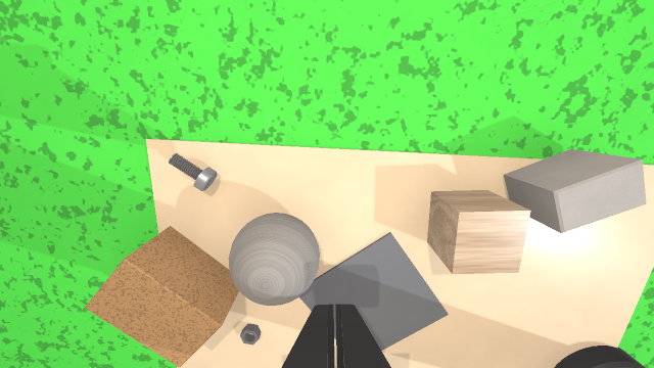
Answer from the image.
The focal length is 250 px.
the block at x=577, y=188 lateral offset from jaws (millimeters; use signs: + is right) ... 154
the ball lateral offset from jaws (millimeters; positive means right) ... -37
the box at x=167, y=296 lateral offset from jaws (millimeters; use signs: + is right) ... -116
the nut lateral offset from jaws (millimeters; use signs: + is right) ... -79
the tile at x=379, y=291 lateral offset from jaws (millimeters; use signs: + is right) ... 44
the bolt lateral offset from jaws (millimeters; positive means right) ... -107
the cube at x=477, y=231 left-right offset from the fingertips (millimeters; use signs: + is right) ... 98
wrist cam up-down from the gripper axis to the cube at x=477, y=231 (millimeters; positive means down) ... -3
